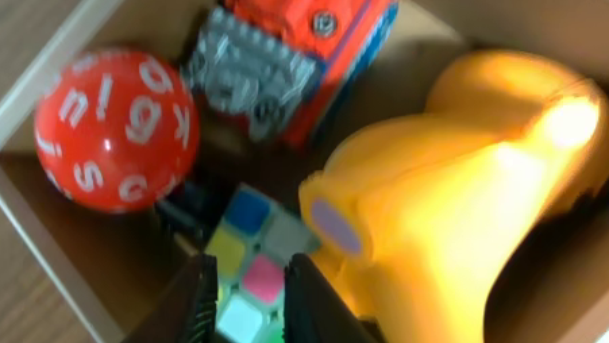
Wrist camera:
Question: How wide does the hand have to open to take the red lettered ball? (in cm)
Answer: around 6.1 centimetres

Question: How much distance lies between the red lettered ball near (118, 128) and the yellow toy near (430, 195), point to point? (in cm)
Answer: around 9.9 centimetres

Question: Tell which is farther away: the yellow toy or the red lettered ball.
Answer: the red lettered ball

